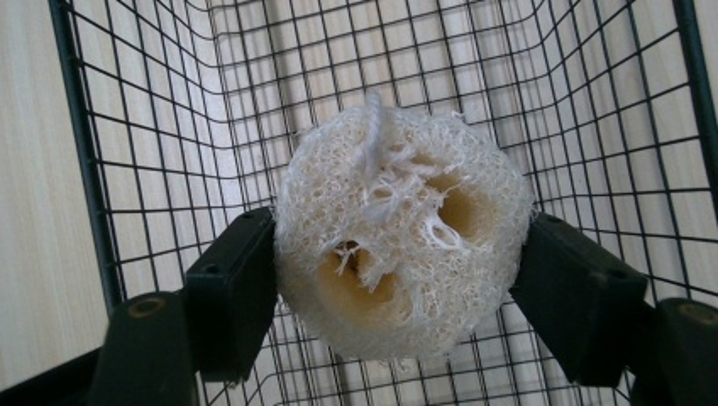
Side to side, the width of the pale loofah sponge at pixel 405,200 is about 5.0 cm.
